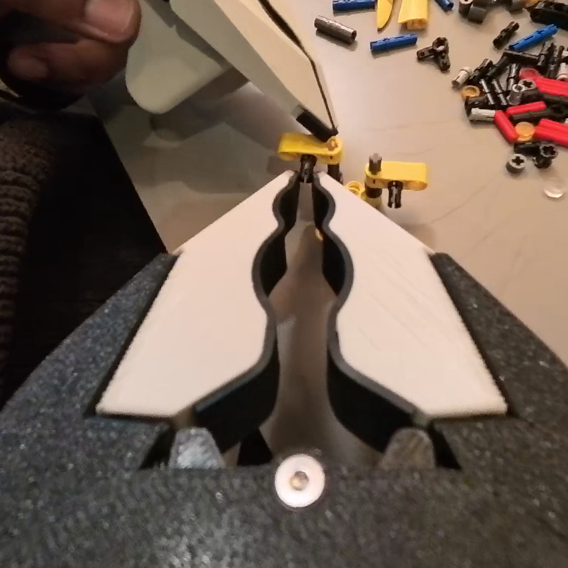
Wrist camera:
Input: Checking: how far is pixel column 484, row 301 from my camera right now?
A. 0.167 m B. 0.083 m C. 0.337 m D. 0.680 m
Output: B
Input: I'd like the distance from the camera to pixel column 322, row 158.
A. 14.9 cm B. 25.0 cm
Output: A
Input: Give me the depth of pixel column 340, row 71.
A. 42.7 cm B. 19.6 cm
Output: B
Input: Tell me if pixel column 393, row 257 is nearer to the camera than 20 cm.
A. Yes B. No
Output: A
